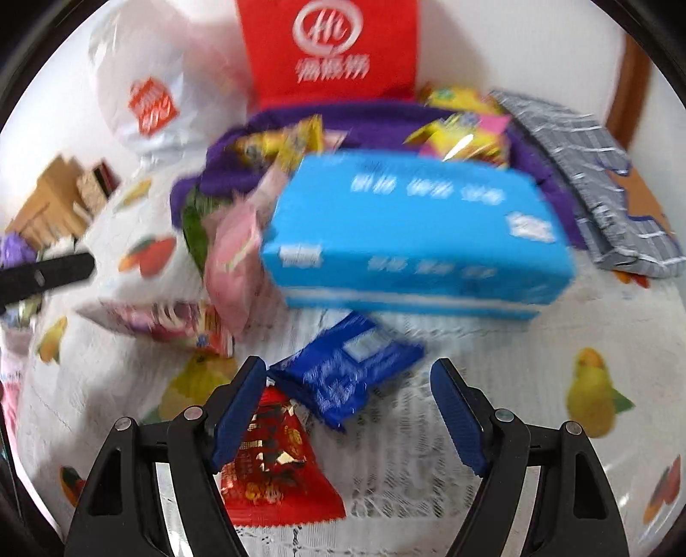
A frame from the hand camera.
the purple towel at (x=222, y=170) depth value:
21.6 centimeters
real distance the purple towel at (x=222, y=170) to the blue packet at (x=344, y=376):
22.3 centimeters
distance camera to the blue packet at (x=344, y=376):
11.2 centimeters
the spot at pixel (x=230, y=81) camera depth:
27.1 centimeters
lens-to-spot at pixel (x=382, y=459) distance:
10.5 centimeters
front-most of the tablecloth at (x=411, y=436), the red packet at (x=274, y=467):
The red packet
proximity winner the spot at pixel (x=243, y=104) vs the spot at pixel (x=432, y=440):
The spot at pixel (x=432, y=440)
